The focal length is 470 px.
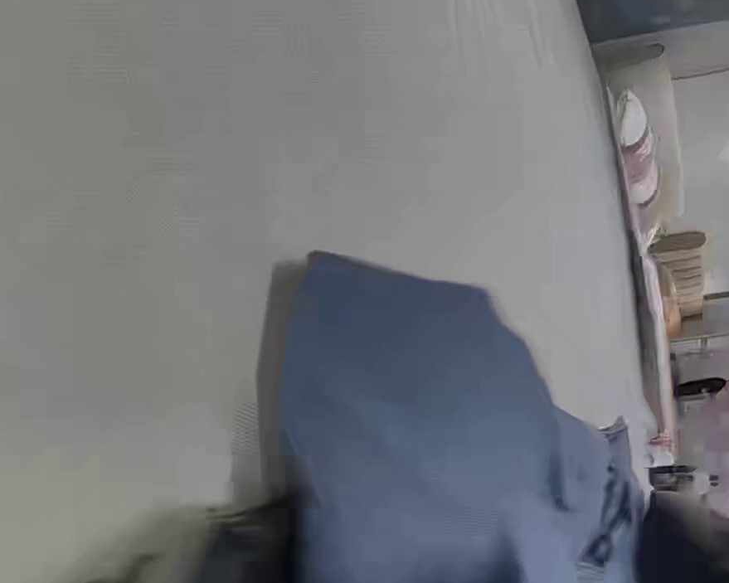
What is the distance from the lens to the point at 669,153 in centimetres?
299.0

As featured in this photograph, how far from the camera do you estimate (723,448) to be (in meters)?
5.026

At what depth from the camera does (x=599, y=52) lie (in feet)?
8.764

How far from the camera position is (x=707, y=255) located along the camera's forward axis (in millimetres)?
4175

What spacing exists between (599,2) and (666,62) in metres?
0.637

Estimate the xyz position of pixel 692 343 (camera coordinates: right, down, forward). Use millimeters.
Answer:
(4904, 817, 5881)

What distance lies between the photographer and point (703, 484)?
5.016 meters

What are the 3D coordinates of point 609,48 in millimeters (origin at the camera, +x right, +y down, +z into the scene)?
(1560, -1694, 2619)

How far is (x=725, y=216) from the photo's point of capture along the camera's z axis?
11.775 feet

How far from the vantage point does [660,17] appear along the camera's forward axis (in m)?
2.283

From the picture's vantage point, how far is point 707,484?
16.345 ft

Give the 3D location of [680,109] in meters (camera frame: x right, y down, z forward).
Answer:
(2.289, -1.427, 2.805)

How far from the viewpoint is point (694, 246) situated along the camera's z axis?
3.922 meters
